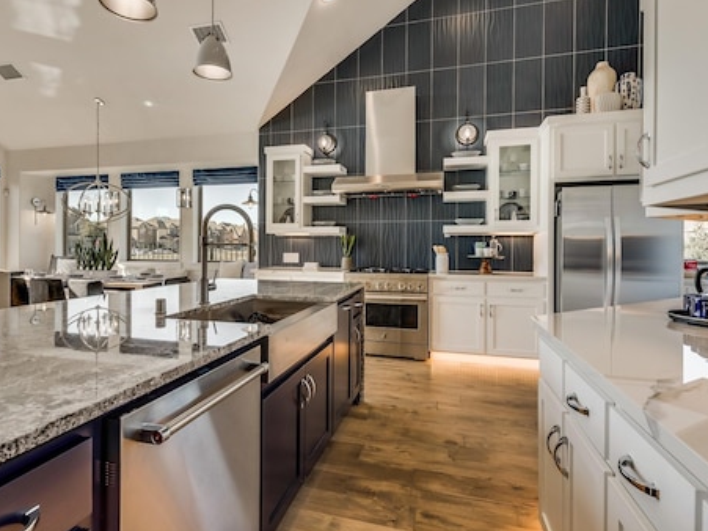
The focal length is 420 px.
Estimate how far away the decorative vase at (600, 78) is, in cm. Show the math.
Edges: (606, 61), (592, 100)
True span ≈ 37.0 cm
Span in the image = √((606 - 592)² + (100 - 61)²) = 41 px
Depth = focal length · true span / span in the image = 420 · 37.0 / 41 = 379.0 cm
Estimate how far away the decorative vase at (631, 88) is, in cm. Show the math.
Edges: (630, 71), (630, 109)
True span ≈ 32.7 cm
Span in the image = 109 - 71 = 38 px
Depth = focal length · true span / span in the image = 420 · 32.7 / 38 = 361.4 cm
